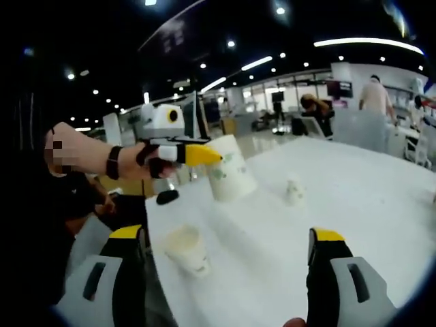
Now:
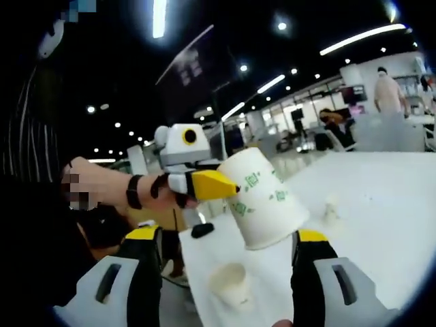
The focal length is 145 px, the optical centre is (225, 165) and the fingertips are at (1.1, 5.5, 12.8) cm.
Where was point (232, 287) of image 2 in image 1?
[185, 250]
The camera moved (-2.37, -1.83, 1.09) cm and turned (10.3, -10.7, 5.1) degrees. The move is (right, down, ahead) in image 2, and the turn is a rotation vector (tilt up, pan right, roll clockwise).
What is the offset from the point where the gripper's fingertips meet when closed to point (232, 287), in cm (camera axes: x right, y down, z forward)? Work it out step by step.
Same point in image 1: (185, 250)
Lens distortion: too large to triangulate
Depth by eye ≈ 15.8 cm
Right of the camera ≈ 1.0 cm
Down from the camera ≈ 18.2 cm
Offset = (right, down, depth) - fingertips = (1.0, 18.2, 15.8) - (1.1, 5.5, 12.8) = (-0.1, 12.7, 3.0) cm
Between the fingers? no
